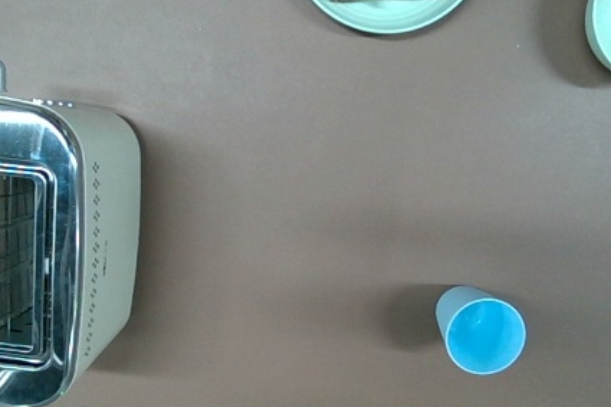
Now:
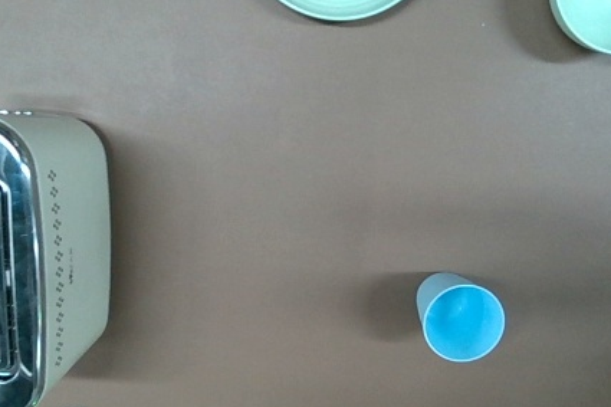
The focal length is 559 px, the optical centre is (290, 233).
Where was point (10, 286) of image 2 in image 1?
[49, 274]
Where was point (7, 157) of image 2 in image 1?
[57, 146]
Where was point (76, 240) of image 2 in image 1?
[111, 233]
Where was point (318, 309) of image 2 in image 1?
[338, 316]
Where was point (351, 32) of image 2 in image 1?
[389, 45]
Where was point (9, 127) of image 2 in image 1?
[59, 117]
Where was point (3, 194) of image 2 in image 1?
[49, 183]
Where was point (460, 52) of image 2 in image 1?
[494, 71]
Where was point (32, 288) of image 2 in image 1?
[70, 277]
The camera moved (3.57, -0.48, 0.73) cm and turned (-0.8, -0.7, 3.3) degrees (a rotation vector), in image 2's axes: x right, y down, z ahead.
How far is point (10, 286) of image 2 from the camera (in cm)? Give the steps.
Same point in image 1: (49, 274)
Lens distortion: small
Without the rotation = (49, 274) rotated by (0.8, 0.7, -3.3) degrees = (60, 279)
Disparity in x = 60 - 10 = 50 px
Pixels from centre = 60 - 290 = -230 px
Depth = (focal length · move right - pixels from centre · move ahead) / disparity = (559 · 3.57 - (-230) · 0.73) / 50 = (1995.63 - (-167.9)) / 50 = 2163.53 / 50 = 43.3 cm
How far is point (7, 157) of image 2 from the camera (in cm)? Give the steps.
Same point in image 1: (57, 146)
Lens distortion: small
Without the rotation = (57, 146) rotated by (0.8, 0.7, -3.3) degrees = (60, 152)
Disparity in x = 60 - 7 = 53 px
Pixels from centre = 60 - 290 = -230 px
Depth = (focal length · move right - pixels from centre · move ahead) / disparity = (559 · 3.57 - (-230) · 0.73) / 53 = (1995.63 - (-167.9)) / 53 = 2163.53 / 53 = 40.8 cm
